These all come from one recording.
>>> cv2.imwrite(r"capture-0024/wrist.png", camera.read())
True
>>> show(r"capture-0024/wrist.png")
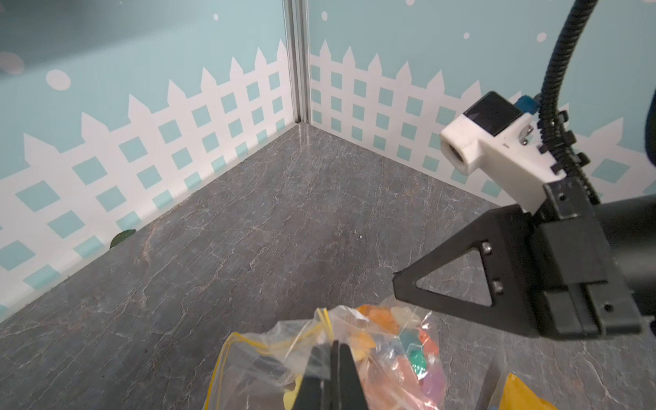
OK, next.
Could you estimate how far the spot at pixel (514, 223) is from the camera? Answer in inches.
6 in
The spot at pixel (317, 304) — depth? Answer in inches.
13 in
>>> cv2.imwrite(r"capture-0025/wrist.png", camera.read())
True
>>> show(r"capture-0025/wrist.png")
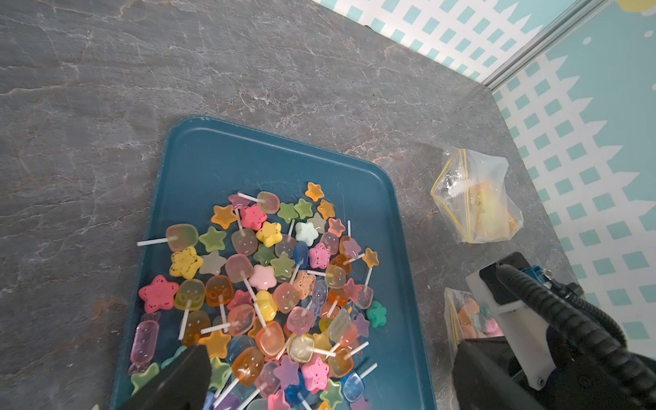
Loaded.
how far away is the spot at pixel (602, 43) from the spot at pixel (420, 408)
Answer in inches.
32 in
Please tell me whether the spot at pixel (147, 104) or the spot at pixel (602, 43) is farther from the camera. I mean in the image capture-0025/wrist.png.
the spot at pixel (602, 43)
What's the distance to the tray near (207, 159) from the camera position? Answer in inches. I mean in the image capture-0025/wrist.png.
10 in
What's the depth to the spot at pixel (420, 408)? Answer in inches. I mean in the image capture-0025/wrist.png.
11 in
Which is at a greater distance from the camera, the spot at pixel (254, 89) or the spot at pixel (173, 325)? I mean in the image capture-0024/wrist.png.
the spot at pixel (254, 89)
